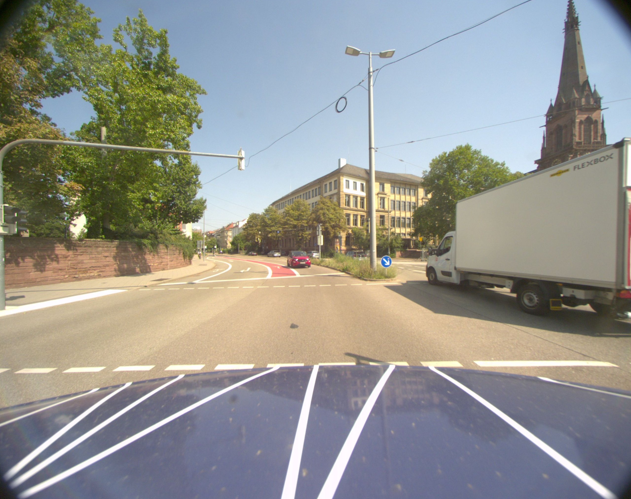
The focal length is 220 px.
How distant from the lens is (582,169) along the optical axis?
13.5 feet

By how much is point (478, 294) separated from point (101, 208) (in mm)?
19708

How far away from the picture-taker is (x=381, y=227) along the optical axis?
5609 centimetres

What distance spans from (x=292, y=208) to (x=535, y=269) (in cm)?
5395

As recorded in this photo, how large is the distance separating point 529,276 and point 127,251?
20397 mm

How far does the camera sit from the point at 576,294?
4.21 metres

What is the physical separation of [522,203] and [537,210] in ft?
1.48

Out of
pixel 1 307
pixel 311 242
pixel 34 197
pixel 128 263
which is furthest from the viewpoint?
pixel 311 242

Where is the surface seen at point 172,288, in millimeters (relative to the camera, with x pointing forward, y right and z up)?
(11504, -7322, -1996)

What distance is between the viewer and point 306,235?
5552cm

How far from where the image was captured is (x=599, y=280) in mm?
3797

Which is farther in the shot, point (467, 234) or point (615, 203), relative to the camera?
point (467, 234)

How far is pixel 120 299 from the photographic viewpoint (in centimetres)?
911

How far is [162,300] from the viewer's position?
860cm

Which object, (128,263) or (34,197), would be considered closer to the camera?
(34,197)

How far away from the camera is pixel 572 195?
4250 millimetres

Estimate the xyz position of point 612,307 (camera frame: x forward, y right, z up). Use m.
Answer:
(3.80, 5.10, -1.00)

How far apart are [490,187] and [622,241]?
42.8 meters

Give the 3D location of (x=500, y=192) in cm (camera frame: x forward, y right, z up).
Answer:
(592, 489, 149)

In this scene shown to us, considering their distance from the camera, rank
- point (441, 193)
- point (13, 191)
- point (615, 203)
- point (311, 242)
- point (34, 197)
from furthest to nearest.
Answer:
1. point (311, 242)
2. point (441, 193)
3. point (34, 197)
4. point (13, 191)
5. point (615, 203)

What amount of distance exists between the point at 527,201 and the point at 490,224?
1.14 metres

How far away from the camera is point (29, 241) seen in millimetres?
10532

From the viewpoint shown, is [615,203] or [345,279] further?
[345,279]
